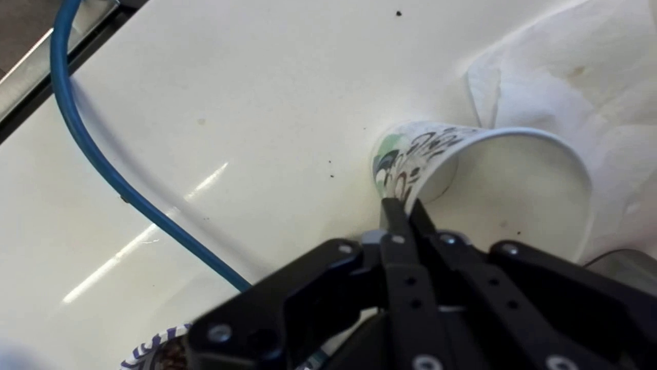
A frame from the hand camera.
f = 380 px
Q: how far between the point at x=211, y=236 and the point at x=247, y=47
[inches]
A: 5.3 in
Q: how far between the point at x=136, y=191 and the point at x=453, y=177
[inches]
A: 8.2 in
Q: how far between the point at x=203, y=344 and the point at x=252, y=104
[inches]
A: 7.3 in
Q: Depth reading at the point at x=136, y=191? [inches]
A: 9.4 in
